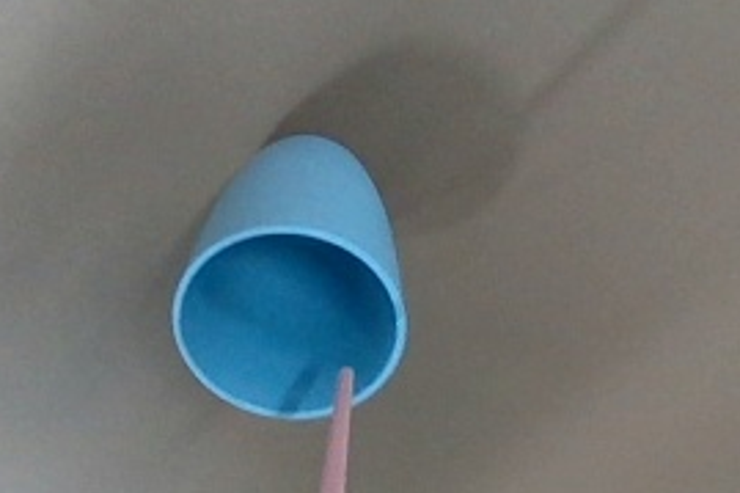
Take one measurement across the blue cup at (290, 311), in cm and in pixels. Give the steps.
Physical size ≈ 10.6 cm
Opposite edges: (290, 139), (290, 417)
Size in pixels = 417 - 139 = 278 px
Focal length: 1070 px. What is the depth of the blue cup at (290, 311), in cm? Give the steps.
Depth = focal length * physical size / size in pixels = 1070 * 10.6 / 278 = 40.8 cm
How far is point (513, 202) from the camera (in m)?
0.443
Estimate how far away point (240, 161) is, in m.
0.430
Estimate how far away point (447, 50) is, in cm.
40.5
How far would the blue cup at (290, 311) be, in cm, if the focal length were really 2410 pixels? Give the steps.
Depth = focal length * physical size / size in pixels = 2410 * 10.6 / 278 = 91.9 cm
